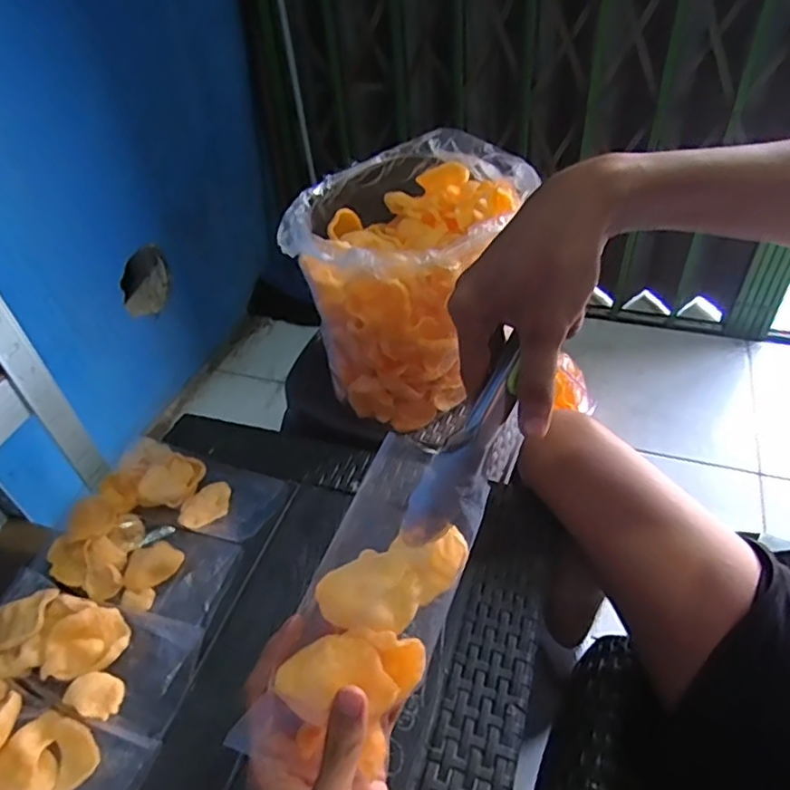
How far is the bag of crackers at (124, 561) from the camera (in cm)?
55.6
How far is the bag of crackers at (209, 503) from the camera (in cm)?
60.4
